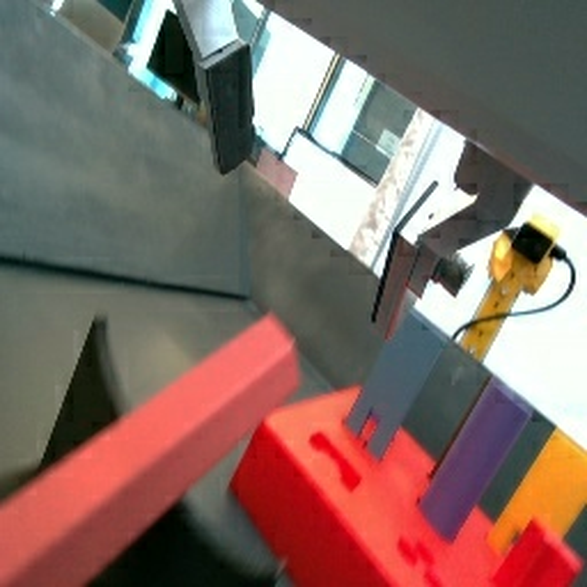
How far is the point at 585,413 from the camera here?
2.092 m

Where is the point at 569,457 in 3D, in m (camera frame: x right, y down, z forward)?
(0.244, 0.106, 0.305)

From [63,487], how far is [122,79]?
16.98 inches

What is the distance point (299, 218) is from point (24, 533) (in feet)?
1.817

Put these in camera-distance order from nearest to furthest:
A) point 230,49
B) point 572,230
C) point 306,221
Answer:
point 230,49, point 306,221, point 572,230

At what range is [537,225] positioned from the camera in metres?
0.499

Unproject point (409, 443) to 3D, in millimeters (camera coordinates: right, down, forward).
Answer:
(138, 127, 402)

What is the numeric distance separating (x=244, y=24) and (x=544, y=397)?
4.039 metres

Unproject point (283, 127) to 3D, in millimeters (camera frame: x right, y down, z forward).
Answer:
(-42, -1412, 4046)

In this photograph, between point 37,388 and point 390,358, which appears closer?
point 37,388

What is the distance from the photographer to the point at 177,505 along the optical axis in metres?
0.142

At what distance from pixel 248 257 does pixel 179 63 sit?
10.077ft

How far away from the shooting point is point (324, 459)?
0.851 feet

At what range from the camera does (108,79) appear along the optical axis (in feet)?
1.380

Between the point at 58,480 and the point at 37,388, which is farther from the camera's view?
the point at 37,388

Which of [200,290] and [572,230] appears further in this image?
[572,230]

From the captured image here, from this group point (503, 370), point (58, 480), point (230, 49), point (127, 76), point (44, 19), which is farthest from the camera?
point (503, 370)

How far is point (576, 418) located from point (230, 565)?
105.14 inches

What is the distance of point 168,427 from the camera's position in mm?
130

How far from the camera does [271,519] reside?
0.243m

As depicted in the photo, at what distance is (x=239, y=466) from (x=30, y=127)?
0.298 metres

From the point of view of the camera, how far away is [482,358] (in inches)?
21.45

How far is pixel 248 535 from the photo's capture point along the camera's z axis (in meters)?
0.240
